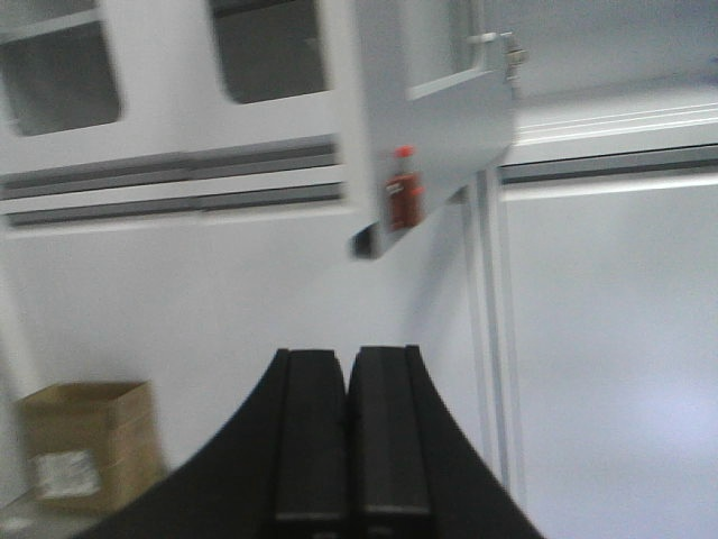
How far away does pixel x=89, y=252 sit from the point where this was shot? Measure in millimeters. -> 1014 millimeters.
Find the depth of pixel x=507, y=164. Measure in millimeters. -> 714 millimeters.
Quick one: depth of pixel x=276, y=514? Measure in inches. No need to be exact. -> 3 inches.
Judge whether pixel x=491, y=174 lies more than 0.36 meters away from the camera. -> Yes.
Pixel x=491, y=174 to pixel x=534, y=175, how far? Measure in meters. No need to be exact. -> 0.05 meters.
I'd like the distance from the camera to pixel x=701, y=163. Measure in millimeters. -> 643 millimeters.
